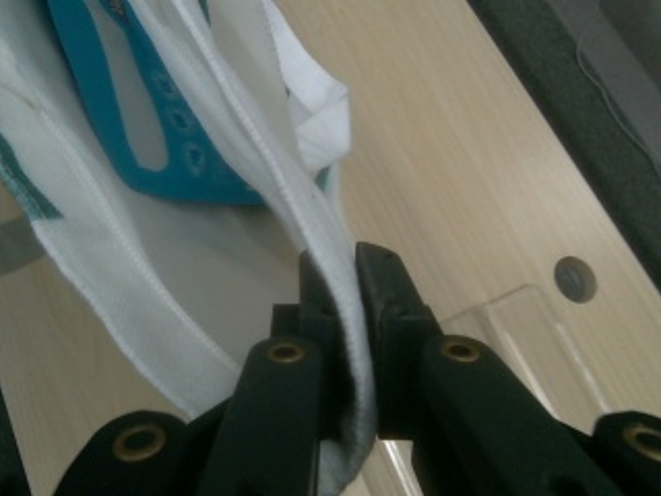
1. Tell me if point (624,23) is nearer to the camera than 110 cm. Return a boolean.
false
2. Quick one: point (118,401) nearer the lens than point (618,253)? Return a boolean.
true
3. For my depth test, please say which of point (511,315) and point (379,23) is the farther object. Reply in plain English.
Between point (511,315) and point (379,23), the object deeper in the scene is point (379,23).
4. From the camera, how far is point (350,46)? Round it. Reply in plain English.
From where the picture was taken, point (350,46) is about 50 cm away.
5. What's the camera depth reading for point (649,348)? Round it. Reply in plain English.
Point (649,348) appears at a camera distance of 47 cm.
